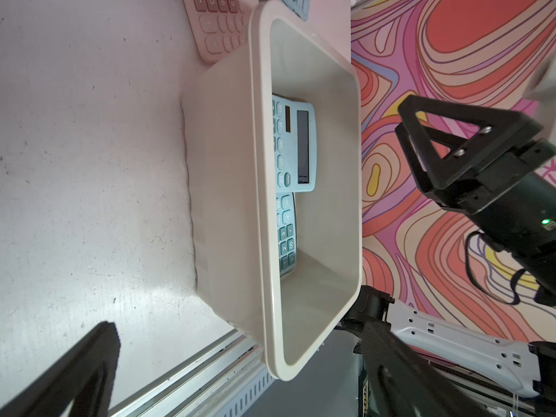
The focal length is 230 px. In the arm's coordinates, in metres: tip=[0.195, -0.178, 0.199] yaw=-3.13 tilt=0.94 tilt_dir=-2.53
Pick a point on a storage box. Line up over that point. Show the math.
Storage box: at (241, 219)
Going straight down, the gripper lands at: (102, 263)
Offset right in the image: about 0.074 m
Offset up in the image: about 0.039 m
Image right, in the arm's axes = (cos(yaw), sin(yaw)) = (cos(-3.13), sin(-3.13)) = (-1.000, -0.012)
Image up, in the arm's axes = (-sin(yaw), cos(yaw)) = (0.012, -1.000)
Move = offset right * image right + offset up * image up = 0.074 * (-1.000, -0.012) + 0.039 * (0.012, -1.000) = (-0.074, -0.040) m
New position = tip + move = (0.195, -0.178) + (-0.074, -0.040) = (0.121, -0.218) m
Length of the move = sqrt((-0.074)^2 + (-0.040)^2) = 0.084 m
Lined up to begin with (within 0.02 m)? 0.084 >= 0.02, so no
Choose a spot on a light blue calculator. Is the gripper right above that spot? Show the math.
Light blue calculator: at (294, 125)
Going straight down, the gripper lands at: (102, 263)
Offset right in the image: about 0.211 m
Offset up in the image: about 0.156 m
Image right, in the arm's axes = (cos(yaw), sin(yaw)) = (cos(-3.13), sin(-3.13)) = (-1.000, -0.012)
Image up, in the arm's axes = (-sin(yaw), cos(yaw)) = (0.012, -1.000)
Move = offset right * image right + offset up * image up = 0.211 * (-1.000, -0.012) + 0.156 * (0.012, -1.000) = (-0.209, -0.159) m
New position = tip + move = (0.195, -0.178) + (-0.209, -0.159) = (-0.014, -0.337) m
Length of the move = sqrt((-0.209)^2 + (-0.159)^2) = 0.263 m
Lined up (within 0.02 m)? 0.263 >= 0.02, so no
